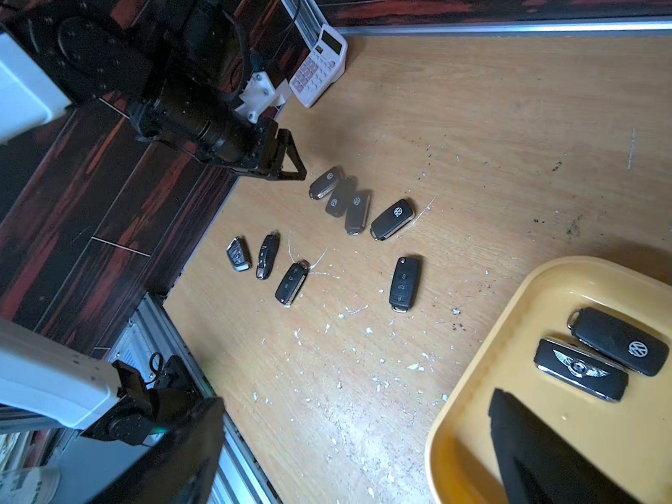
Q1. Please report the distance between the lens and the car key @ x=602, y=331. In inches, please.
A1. 10.3 in.

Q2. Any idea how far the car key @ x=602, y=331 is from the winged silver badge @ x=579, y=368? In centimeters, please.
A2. 3.9 cm.

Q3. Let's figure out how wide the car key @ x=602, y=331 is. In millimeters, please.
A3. 33 mm.

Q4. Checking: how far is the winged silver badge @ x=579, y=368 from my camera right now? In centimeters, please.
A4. 25.9 cm.

